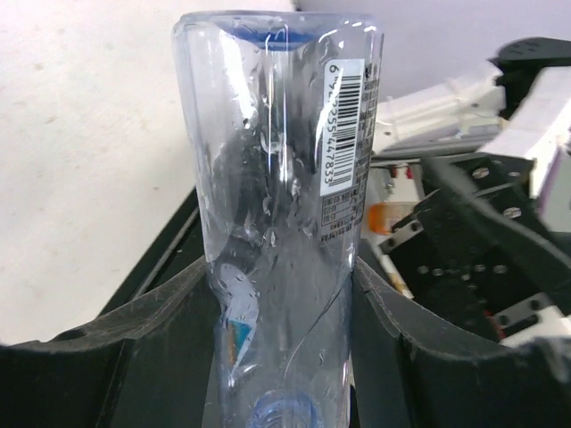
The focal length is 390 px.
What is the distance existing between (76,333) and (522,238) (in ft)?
0.66

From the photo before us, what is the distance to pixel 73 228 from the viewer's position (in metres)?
0.36

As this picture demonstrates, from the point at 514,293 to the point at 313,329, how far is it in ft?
0.57

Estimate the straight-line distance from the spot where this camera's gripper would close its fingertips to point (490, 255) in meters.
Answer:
0.15

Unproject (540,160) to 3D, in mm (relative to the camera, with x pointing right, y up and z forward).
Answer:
(244, 52, 359)

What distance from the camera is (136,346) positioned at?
0.07 metres

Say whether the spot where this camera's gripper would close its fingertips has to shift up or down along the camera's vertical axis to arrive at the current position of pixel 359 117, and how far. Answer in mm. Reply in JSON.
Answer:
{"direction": "up", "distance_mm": 42}

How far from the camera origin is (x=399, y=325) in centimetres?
8.0

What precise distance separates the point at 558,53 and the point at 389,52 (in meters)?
0.38

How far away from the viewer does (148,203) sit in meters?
0.43

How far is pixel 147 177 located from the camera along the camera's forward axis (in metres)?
0.43

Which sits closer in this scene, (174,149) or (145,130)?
(145,130)

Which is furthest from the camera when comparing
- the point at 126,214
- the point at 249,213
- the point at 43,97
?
the point at 126,214

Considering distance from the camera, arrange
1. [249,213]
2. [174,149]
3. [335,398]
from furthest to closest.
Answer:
[174,149], [335,398], [249,213]

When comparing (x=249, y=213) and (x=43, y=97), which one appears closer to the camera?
(x=249, y=213)

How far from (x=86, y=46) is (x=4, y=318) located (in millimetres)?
253

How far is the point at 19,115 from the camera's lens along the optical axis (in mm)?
323

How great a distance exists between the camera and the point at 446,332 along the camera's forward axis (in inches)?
2.99

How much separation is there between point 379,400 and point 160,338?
0.05 m

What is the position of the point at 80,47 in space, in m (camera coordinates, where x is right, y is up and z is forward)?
(-0.193, 0.157, 0.368)

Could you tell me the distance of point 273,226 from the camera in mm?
97

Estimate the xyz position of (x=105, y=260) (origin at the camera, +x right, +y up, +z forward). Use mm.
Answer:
(-177, -46, 384)

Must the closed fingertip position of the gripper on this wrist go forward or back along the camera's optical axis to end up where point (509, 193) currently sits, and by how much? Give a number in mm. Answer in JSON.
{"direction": "forward", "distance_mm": 68}

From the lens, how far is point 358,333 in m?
0.11

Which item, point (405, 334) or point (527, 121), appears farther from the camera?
point (527, 121)

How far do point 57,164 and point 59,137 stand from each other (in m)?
0.02

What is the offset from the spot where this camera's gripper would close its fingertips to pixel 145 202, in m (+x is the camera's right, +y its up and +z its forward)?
(-0.151, 0.031, 0.275)
